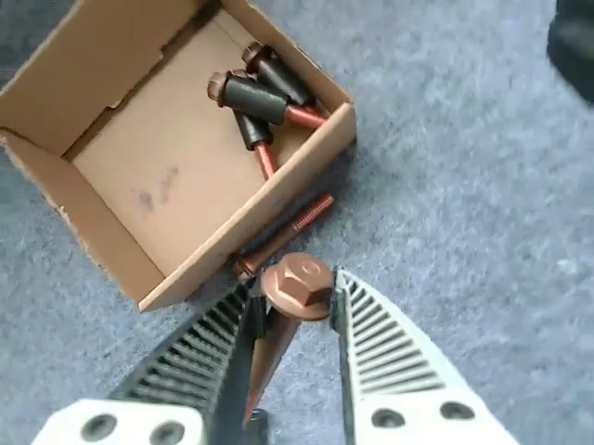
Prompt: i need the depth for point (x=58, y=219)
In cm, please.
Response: 29.1 cm.

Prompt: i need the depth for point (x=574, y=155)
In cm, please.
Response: 22.8 cm.

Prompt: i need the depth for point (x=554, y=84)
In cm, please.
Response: 23.1 cm.

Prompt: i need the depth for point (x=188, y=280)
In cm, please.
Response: 23.5 cm.

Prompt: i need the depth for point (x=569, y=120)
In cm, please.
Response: 22.9 cm.

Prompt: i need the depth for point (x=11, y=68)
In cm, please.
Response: 30.6 cm.

